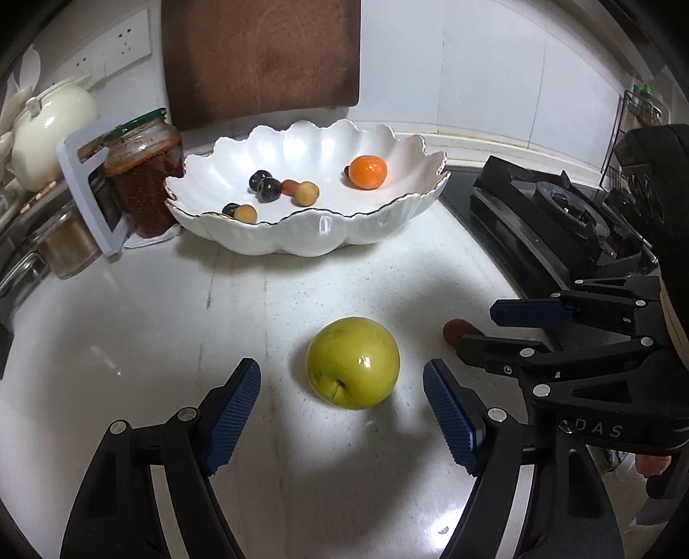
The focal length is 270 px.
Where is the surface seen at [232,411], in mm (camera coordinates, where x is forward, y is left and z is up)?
(80, 38, -42)

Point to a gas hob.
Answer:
(560, 224)

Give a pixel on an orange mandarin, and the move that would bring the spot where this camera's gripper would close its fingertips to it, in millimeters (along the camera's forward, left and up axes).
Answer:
(367,171), offset (143, -30, 169)

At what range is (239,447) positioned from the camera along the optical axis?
0.122 meters

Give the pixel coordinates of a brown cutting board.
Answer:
[262, 56]

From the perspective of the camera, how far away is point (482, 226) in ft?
0.843

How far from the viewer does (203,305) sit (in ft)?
0.628

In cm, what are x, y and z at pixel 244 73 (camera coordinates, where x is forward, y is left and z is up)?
(24.0, 12.6, 28.5)

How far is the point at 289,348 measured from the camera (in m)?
0.168

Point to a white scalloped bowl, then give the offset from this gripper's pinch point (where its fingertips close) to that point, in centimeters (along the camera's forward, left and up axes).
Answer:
(310,234), offset (3.1, 1.9, 7.1)

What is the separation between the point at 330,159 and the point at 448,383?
0.338m

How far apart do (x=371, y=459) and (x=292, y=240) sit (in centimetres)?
14.0

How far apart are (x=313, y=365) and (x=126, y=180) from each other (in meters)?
0.270

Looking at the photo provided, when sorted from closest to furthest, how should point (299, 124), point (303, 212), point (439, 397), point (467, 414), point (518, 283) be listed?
point (467, 414) < point (439, 397) < point (303, 212) < point (518, 283) < point (299, 124)

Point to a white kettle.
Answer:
[47, 125]

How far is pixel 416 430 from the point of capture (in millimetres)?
130

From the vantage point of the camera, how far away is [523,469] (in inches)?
4.07

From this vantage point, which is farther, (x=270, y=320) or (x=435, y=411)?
(x=270, y=320)

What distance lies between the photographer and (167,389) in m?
0.143

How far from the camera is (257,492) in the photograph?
106mm

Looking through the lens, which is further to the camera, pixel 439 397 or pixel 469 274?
pixel 469 274

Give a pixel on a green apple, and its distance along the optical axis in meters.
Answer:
[352,362], 0.116 meters

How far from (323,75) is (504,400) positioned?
1.314 ft
